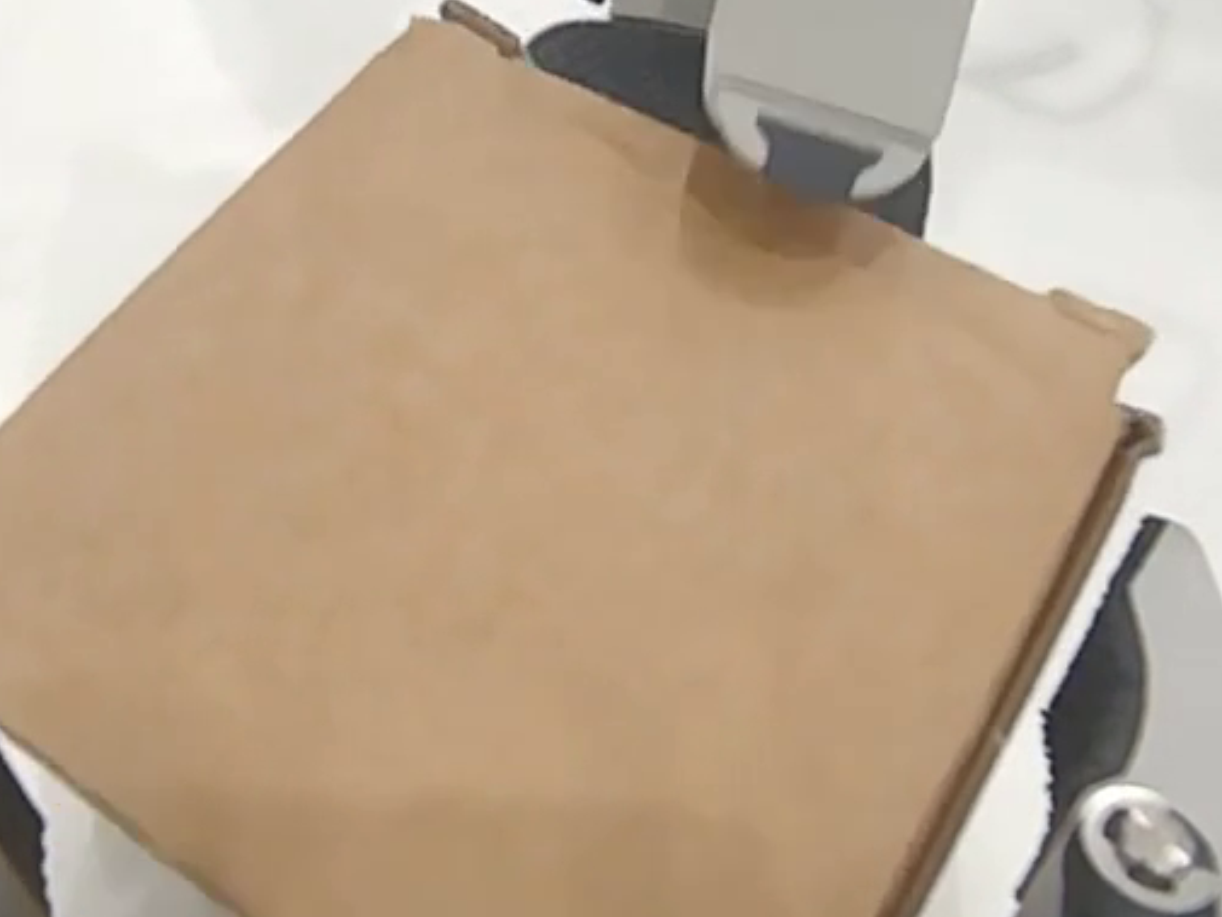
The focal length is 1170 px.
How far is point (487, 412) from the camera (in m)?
0.100
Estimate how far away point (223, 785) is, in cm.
8.3
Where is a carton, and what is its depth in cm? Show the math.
Position in the image: (506, 487)
Opposite edges: (154, 275), (963, 814)
Apparent size = √((963 − 154)² + (814 − 275)²) = 972 px
Physical size ≈ 8.3 cm
Depth = focal length × physical size / apparent size = 1170 × 8.3 / 972 = 10.0 cm
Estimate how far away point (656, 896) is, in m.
0.083
